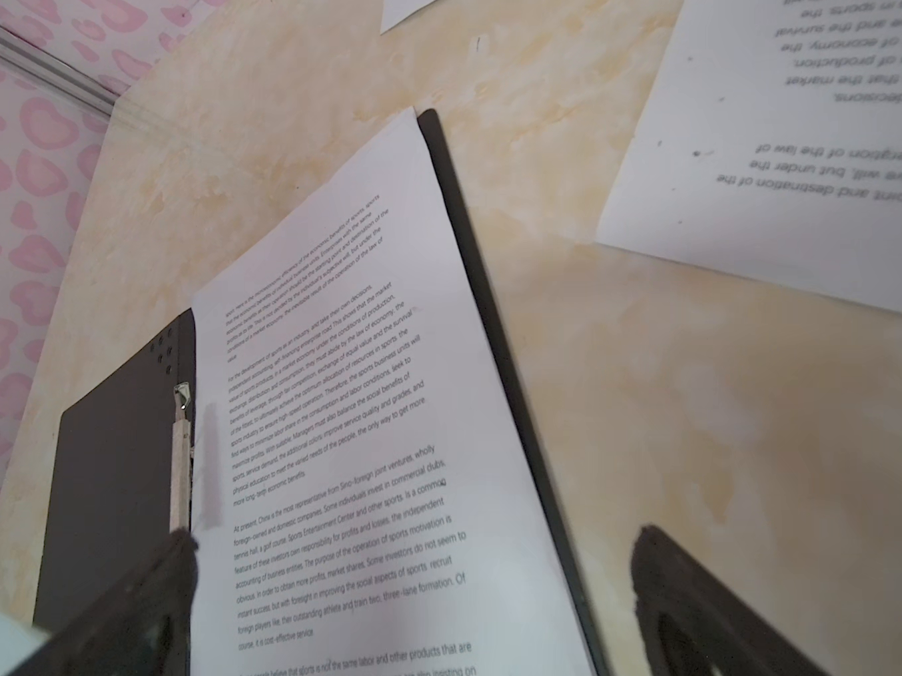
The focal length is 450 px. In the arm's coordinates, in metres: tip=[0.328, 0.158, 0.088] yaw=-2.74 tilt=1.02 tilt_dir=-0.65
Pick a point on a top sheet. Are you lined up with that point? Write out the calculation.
Top sheet: at (838, 162)
Spot straight below the gripper: (550, 525)
Gap right in the picture ~ 0.097 m
Gap up in the picture ~ 0.093 m
Picture right, in the arm's axes = (cos(yaw), sin(yaw)) = (cos(-2.74), sin(-2.74)) = (-0.920, -0.391)
Picture up, in the arm's axes = (-sin(yaw), cos(yaw)) = (0.391, -0.920)
Move = gap right * picture right + gap up * picture up = 0.097 * (-0.920, -0.391) + 0.093 * (0.391, -0.920) = (-0.053, -0.123) m
Target = tip + move = (0.328, 0.158) + (-0.053, -0.123) = (0.275, 0.035) m
Distance to move = sqrt((-0.053)**2 + (-0.123)**2) = 0.134 m
Lined up (within 0.02 m)? 0.134 >= 0.02, so no
